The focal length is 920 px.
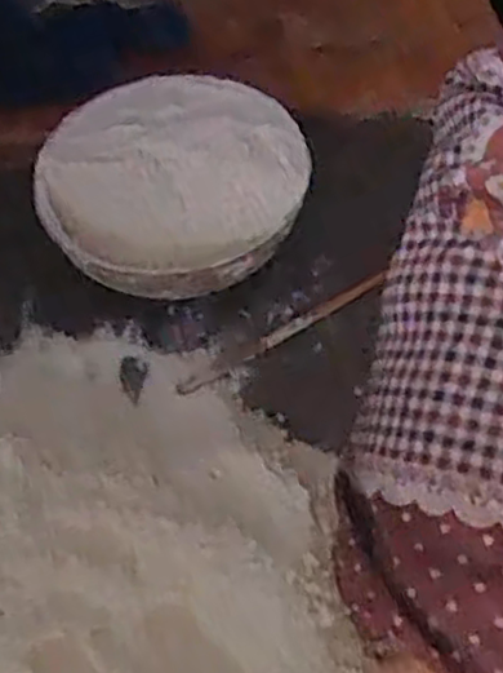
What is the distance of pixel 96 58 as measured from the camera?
0.761m

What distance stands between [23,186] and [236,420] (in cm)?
27.4

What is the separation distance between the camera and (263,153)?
0.628m

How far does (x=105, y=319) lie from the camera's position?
2.108ft

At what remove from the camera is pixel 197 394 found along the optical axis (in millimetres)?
601

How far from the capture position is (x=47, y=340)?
2.051 ft

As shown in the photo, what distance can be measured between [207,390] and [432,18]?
0.426 m

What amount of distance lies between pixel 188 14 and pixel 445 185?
1.703 ft

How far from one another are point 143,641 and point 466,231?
0.950ft

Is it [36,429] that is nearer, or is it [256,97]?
[36,429]

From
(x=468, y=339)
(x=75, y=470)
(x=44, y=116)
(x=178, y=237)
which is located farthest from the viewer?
(x=44, y=116)

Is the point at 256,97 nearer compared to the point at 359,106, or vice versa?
the point at 256,97

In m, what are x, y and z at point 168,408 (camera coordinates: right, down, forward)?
(-0.053, 0.045, 0.591)

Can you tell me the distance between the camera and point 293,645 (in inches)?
18.81

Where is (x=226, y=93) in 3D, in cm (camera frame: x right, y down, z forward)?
(-1.9, -17.9, 66.6)

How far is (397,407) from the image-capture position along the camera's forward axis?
1.042 feet

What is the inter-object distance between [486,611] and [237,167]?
40.7 centimetres

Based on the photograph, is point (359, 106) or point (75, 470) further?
point (359, 106)

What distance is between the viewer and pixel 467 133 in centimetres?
33.0

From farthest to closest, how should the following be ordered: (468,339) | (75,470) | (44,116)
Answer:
1. (44,116)
2. (75,470)
3. (468,339)

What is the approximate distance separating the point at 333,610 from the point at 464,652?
217 mm

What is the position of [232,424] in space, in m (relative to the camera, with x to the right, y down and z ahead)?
(-0.012, 0.054, 0.581)

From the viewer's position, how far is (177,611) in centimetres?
49.6
